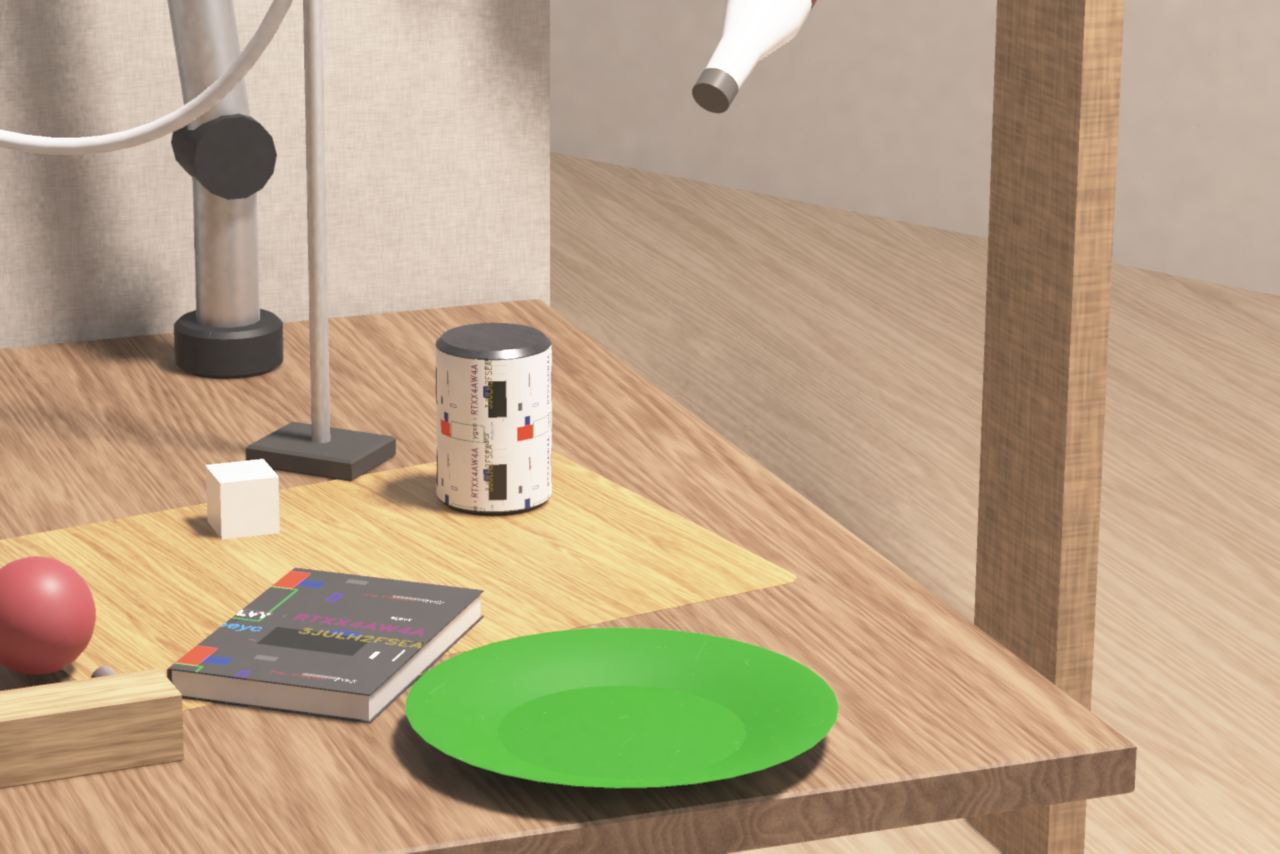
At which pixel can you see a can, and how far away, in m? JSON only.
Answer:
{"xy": [493, 419], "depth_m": 2.327}

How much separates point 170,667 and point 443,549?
28.7cm

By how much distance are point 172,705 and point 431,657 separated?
19.9 centimetres

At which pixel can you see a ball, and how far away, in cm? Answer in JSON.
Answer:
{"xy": [43, 615], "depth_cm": 204.2}

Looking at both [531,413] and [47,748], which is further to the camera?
[531,413]

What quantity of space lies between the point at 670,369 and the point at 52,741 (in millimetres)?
3613

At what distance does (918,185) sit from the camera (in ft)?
20.849

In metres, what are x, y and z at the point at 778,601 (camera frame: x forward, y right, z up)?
(2.205, 0.083, -0.105)

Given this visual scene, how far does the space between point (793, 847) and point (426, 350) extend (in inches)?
49.74

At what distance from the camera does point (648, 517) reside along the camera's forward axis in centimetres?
235.1

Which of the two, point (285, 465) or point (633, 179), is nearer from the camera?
point (285, 465)

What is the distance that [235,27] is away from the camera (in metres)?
2.591

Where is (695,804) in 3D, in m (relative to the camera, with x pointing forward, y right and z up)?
(1.910, 0.029, -0.196)

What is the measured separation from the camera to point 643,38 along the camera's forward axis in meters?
6.677

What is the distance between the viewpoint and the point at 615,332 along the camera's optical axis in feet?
18.717

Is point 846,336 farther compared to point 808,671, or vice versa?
point 846,336

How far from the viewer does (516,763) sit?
1940 millimetres

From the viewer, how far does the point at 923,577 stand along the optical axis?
463.6 centimetres

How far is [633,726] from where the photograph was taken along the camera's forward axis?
6.567 feet
